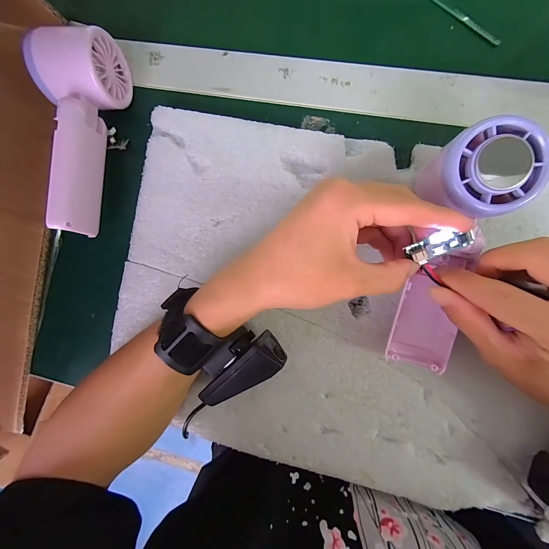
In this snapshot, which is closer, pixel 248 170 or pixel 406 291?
pixel 406 291

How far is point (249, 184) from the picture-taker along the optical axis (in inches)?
8.85

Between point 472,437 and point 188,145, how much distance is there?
1.101ft

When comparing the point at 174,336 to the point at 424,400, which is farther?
the point at 424,400

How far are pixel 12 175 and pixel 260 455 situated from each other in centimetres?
37.2

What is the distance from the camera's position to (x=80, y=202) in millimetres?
216

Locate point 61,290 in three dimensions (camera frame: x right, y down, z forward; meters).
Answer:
(-0.215, 0.016, 0.263)

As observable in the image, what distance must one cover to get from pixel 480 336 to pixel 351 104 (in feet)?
0.669

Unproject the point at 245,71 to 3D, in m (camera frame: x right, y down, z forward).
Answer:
(-0.026, -0.183, 0.236)

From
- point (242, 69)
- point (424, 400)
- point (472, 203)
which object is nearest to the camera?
point (472, 203)

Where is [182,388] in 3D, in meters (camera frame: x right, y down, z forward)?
(-0.069, 0.086, 0.196)

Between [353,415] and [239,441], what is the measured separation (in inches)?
4.02

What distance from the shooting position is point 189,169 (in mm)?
229

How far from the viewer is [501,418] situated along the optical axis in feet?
0.661

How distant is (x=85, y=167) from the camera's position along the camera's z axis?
0.717 ft

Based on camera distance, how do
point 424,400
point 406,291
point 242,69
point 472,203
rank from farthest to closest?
point 242,69 → point 424,400 → point 406,291 → point 472,203

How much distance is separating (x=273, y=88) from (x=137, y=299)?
8.87 inches

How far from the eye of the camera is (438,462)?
0.206m

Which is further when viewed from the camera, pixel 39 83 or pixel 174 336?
pixel 39 83

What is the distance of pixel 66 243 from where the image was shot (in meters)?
0.258

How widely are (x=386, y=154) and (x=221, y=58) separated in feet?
0.568

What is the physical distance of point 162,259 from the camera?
0.235 metres

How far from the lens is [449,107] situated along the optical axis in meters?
0.213
